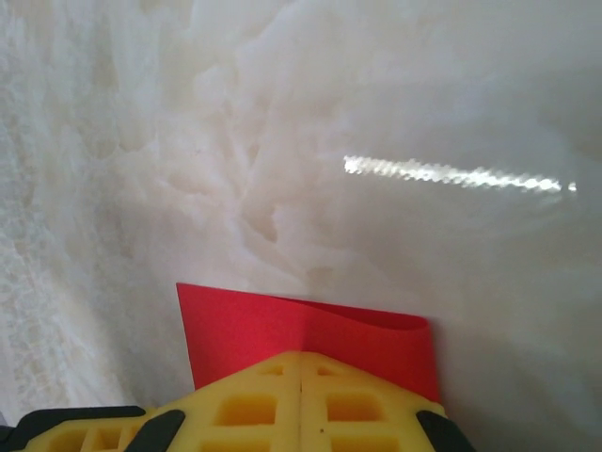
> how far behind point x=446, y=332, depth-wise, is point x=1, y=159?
199 mm.
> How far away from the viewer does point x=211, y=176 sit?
109 mm.
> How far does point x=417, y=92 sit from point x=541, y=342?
47 mm.
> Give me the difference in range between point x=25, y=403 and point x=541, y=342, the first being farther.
311 mm.
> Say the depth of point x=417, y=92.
66 mm.
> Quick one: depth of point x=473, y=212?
63 mm.
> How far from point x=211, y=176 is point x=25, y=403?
410 mm.
